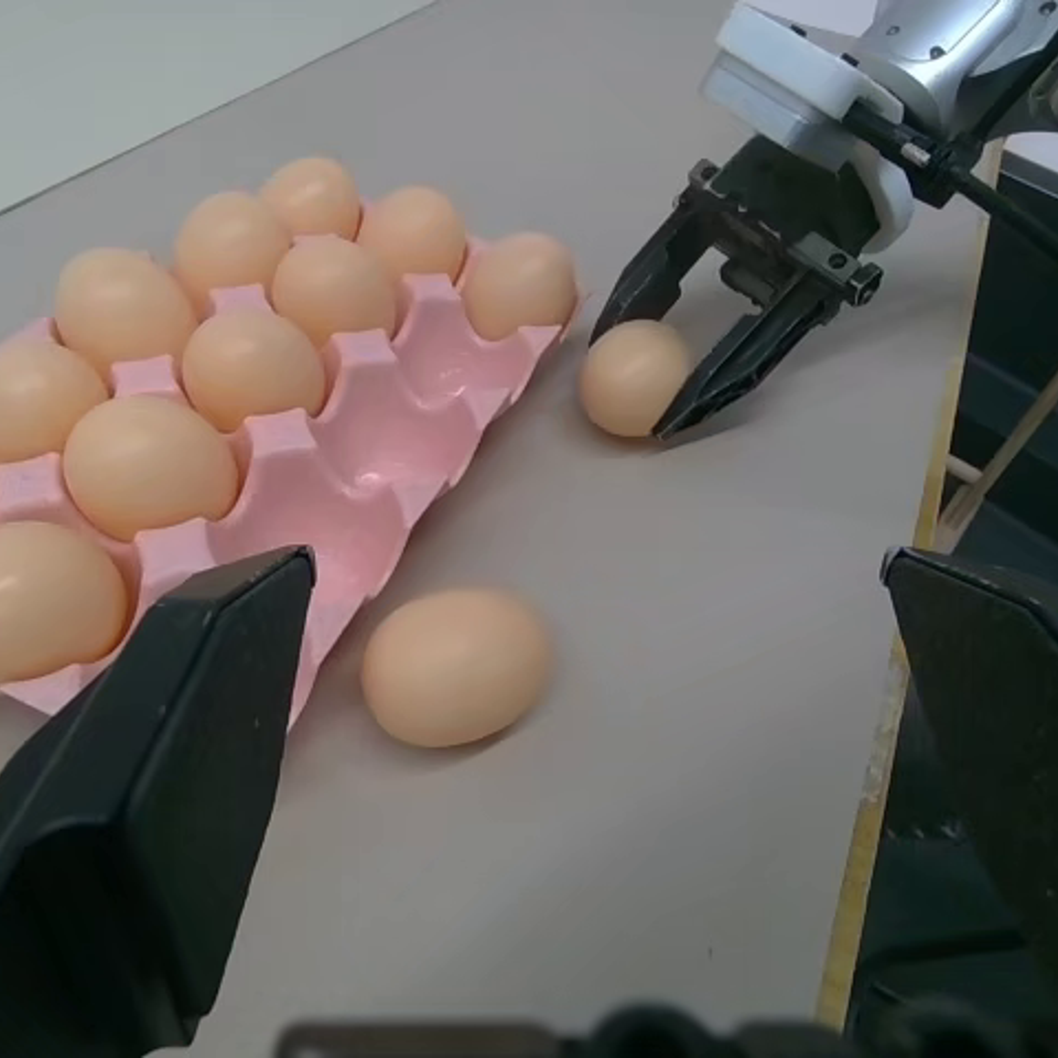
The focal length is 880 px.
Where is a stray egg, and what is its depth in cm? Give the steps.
Pixel: (457, 664)
Edges: (365, 697), (549, 635)
Size in the image = sqrt((549 - 365)^2 + (697 - 635)^2) = 194 px
Real size: about 4.7 cm
Depth = focal length * real size / size in the image = 880 * 4.7 / 194 = 21.3 cm
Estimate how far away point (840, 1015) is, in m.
0.19
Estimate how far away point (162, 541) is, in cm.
20.6
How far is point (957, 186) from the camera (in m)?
0.28
